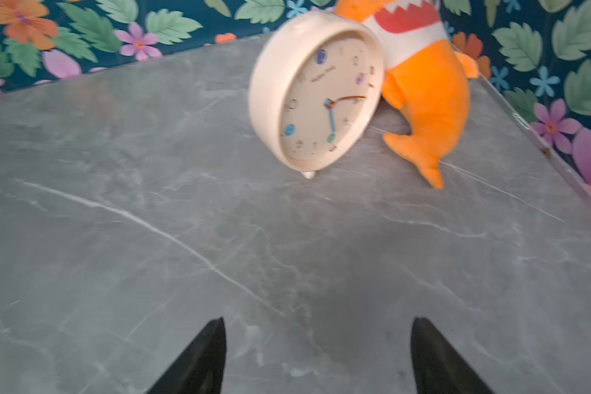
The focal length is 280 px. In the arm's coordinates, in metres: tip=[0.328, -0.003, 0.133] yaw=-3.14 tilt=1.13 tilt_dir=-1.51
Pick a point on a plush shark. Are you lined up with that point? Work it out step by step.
Plush shark: pixel (425, 91)
Spot straight below the gripper: (335, 367)
Gap right in the picture ≈ 0.094 m
Gap up in the picture ≈ 0.193 m
Picture right, in the arm's axes = (cos(yaw), sin(yaw)) = (cos(-3.14), sin(-3.14)) = (-1.000, -0.002)
Picture up, in the arm's axes = (-sin(yaw), cos(yaw)) = (0.002, -1.000)
Move = gap right * picture right + gap up * picture up = 0.094 * (-1.000, -0.002) + 0.193 * (0.002, -1.000) = (-0.094, -0.193) m
Goal = tip + move = (0.328, -0.003) + (-0.094, -0.193) = (0.234, -0.196) m
Distance to move = sqrt((-0.094)^2 + (-0.193)^2) = 0.215 m
Lined up (within 0.02 m)? 0.215 >= 0.02, so no
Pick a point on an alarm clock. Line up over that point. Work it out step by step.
Alarm clock: pixel (312, 96)
Spot straight below the gripper: (335, 367)
Gap right in the picture ≈ -0.005 m
Gap up in the picture ≈ 0.167 m
Picture right, in the arm's axes = (cos(yaw), sin(yaw)) = (cos(-3.14), sin(-3.14)) = (-1.000, -0.002)
Picture up, in the arm's axes = (-sin(yaw), cos(yaw)) = (0.002, -1.000)
Move = gap right * picture right + gap up * picture up = -0.005 * (-1.000, -0.002) + 0.167 * (0.002, -1.000) = (0.005, -0.167) m
Goal = tip + move = (0.328, -0.003) + (0.005, -0.167) = (0.333, -0.170) m
Distance to move = sqrt(0.005^2 + (-0.167)^2) = 0.167 m
Already lined up (within 0.02 m)? 0.167 >= 0.02, so no
